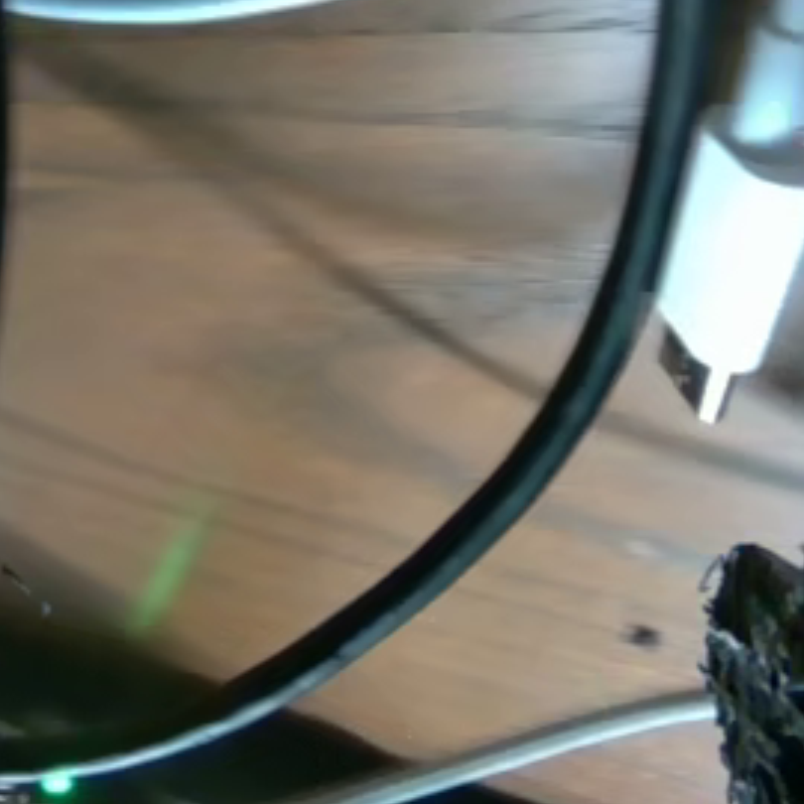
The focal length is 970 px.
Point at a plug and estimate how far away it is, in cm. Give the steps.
Location: (754, 183)
Edges: (669, 252), (789, 288)
Apparent span = √((789 − 669)² + (288 − 252)²) = 125 px
Real span ≈ 1.1 cm
Depth = focal length × real span / apparent span = 970 × 1.1 / 125 = 8.5 cm
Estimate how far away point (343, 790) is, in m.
0.269
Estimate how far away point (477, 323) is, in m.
0.113
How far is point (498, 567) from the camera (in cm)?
15.6
